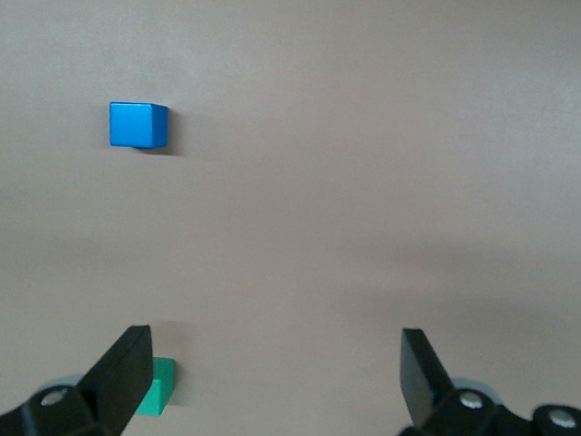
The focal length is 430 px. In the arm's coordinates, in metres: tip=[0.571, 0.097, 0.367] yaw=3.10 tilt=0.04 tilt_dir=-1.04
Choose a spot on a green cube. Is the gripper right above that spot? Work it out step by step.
Green cube: pixel (161, 388)
Going straight down, the gripper lands at: (304, 207)
Offset right in the picture ≈ -0.177 m
Offset up in the picture ≈ -0.219 m
Picture right, in the arm's axes = (cos(yaw), sin(yaw)) = (cos(3.10), sin(3.10)) = (-0.999, 0.042)
Picture up, in the arm's axes = (-sin(yaw), cos(yaw)) = (-0.042, -0.999)
Move = offset right · picture right + offset up · picture up = -0.177 · (-0.999, 0.042) + (-0.219) · (-0.042, -0.999) = (0.186, 0.211) m
Goal = tip + move = (0.571, 0.097) + (0.186, 0.211) = (0.757, 0.308) m
Distance to move = √(0.186² + 0.211²) = 0.281 m
Lined up (within 0.02 m)? 0.281 ≥ 0.02, so no
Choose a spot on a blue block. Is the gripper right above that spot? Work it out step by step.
Blue block: pixel (137, 123)
Going straight down, the gripper lands at: (304, 207)
Offset right in the picture ≈ -0.187 m
Offset up in the picture ≈ 0.104 m
Picture right, in the arm's axes = (cos(yaw), sin(yaw)) = (cos(3.10), sin(3.10)) = (-0.999, 0.042)
Picture up, in the arm's axes = (-sin(yaw), cos(yaw)) = (-0.042, -0.999)
Move = offset right · picture right + offset up · picture up = -0.187 · (-0.999, 0.042) + 0.104 · (-0.042, -0.999) = (0.182, -0.112) m
Goal = tip + move = (0.571, 0.097) + (0.182, -0.112) = (0.753, -0.015) m
Distance to move = √(0.182² + (-0.112)²) = 0.214 m
Lined up (within 0.02 m)? 0.214 ≥ 0.02, so no
